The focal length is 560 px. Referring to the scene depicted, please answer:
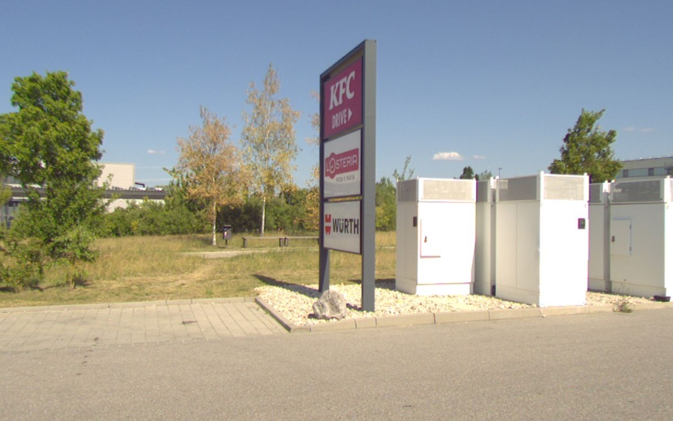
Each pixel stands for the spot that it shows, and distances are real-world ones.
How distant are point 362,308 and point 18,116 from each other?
36.0 ft

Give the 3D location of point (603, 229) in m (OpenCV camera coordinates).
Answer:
(5.60, 0.40, 12.11)

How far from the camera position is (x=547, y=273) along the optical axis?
9.77m

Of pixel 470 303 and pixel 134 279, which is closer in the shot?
pixel 470 303

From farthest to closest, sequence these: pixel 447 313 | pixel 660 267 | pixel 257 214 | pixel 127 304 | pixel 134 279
pixel 257 214, pixel 134 279, pixel 660 267, pixel 127 304, pixel 447 313

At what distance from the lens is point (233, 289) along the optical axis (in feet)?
40.8

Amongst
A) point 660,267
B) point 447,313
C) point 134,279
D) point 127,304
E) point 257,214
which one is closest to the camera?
point 447,313

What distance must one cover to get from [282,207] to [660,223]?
2875 cm

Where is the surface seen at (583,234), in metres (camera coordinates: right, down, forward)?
(4.30, 0.41, 10.05)

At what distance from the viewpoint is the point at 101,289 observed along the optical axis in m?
12.0

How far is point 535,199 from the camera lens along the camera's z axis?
32.6ft

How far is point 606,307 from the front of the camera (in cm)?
1001

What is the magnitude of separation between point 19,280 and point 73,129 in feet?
16.8

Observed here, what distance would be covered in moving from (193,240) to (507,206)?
23.4 meters

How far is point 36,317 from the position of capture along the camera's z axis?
355 inches

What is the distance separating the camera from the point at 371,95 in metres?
9.03

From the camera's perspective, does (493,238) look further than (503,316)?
Yes

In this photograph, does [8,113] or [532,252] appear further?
[8,113]

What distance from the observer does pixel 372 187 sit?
9.01m

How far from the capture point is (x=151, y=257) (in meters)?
17.3

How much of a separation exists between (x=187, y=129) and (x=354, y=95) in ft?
60.0

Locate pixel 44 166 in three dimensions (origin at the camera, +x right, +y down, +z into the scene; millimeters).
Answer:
(-8522, -1227, 15926)

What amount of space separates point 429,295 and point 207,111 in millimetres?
18384
